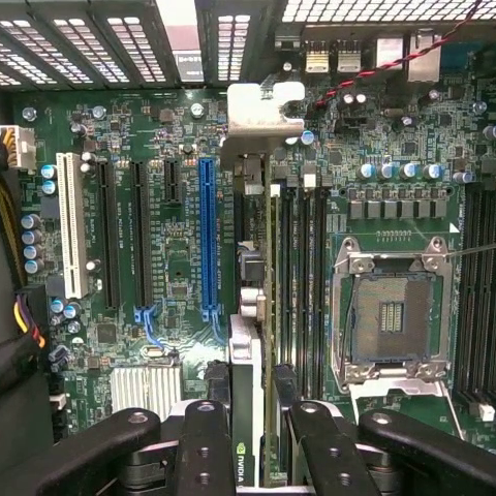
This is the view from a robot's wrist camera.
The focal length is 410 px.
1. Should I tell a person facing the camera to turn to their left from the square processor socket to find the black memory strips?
no
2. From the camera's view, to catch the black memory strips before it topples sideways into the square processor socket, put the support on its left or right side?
right
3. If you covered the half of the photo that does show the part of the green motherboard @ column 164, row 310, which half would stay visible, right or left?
right
